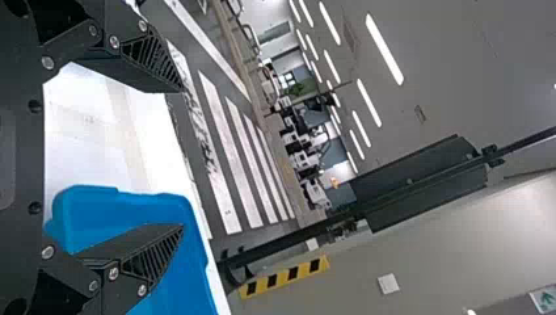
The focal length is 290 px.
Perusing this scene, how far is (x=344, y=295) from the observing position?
7.285 feet

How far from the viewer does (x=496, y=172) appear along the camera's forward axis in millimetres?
2934

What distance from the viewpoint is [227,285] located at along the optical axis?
89.54 inches

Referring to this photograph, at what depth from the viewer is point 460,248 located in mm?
2107

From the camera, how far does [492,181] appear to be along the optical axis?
3035 millimetres

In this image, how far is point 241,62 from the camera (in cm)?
722.3

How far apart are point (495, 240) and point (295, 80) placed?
19.347 ft

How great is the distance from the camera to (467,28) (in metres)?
2.538

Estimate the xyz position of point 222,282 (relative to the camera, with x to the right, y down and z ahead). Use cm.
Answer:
(-47.1, 99.3, 222.2)

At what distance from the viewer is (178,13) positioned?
4194 mm

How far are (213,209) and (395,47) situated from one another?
3447mm

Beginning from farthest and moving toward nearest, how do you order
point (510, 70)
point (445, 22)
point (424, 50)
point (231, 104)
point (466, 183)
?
point (231, 104), point (424, 50), point (445, 22), point (510, 70), point (466, 183)

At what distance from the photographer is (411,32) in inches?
138.61

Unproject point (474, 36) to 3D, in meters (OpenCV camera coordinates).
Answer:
(1.694, -1.062, 2.494)

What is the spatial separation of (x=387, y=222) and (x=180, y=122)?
197.2 cm

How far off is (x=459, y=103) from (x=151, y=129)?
3433 millimetres

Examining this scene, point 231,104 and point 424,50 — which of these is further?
point 231,104

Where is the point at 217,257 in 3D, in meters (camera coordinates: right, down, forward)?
(-0.530, 0.825, 2.304)

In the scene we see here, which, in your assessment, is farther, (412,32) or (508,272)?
(412,32)

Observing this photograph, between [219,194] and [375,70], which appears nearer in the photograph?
[219,194]

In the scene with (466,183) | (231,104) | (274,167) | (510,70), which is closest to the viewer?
(466,183)

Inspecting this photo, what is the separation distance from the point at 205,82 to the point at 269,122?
11.583 feet

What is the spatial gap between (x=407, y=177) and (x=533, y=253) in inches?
49.86
